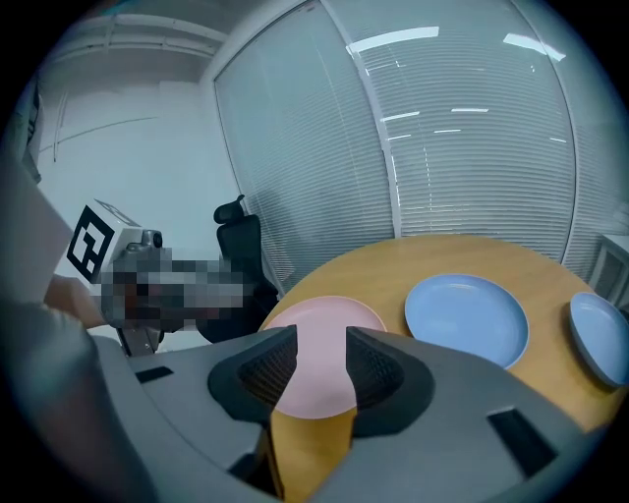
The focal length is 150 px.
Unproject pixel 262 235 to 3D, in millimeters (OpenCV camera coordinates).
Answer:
(-454, -148, 1250)

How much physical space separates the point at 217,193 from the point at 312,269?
1.03 meters

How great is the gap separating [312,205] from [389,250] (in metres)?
0.54

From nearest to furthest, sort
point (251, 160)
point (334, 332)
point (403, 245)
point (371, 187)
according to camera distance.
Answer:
point (334, 332)
point (403, 245)
point (371, 187)
point (251, 160)

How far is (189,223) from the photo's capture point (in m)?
1.00

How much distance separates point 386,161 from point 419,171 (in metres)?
0.16

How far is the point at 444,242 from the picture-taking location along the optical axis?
51.5cm

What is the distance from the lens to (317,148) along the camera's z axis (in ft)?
2.40

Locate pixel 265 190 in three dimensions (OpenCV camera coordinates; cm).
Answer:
(-36.4, -46.1, 102.5)

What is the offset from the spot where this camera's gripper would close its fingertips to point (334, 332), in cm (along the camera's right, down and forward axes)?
(4.9, 12.0, 18.9)

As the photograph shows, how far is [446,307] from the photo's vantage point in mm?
251

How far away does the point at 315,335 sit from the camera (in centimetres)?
30.1

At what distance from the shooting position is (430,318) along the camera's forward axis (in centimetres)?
24.5

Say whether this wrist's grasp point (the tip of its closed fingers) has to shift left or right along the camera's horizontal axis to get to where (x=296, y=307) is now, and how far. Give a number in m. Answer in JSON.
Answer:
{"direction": "left", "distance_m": 0.040}

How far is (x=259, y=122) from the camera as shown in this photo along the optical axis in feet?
2.61

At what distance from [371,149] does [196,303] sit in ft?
2.75

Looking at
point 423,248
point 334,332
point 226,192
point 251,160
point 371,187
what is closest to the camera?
point 334,332

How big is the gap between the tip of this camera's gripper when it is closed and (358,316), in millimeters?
244

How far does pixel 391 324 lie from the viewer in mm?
272

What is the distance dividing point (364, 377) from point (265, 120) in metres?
1.24

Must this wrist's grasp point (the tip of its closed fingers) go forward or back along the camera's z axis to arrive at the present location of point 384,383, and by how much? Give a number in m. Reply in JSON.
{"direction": "back", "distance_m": 0.053}

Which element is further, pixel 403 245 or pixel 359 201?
pixel 359 201

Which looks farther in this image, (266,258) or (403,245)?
(266,258)

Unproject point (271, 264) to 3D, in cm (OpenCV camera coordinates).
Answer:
(-40.8, 11.8, 136.6)

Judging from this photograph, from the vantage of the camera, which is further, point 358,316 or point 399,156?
point 399,156

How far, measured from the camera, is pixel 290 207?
0.99 m

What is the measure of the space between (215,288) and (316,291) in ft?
1.18
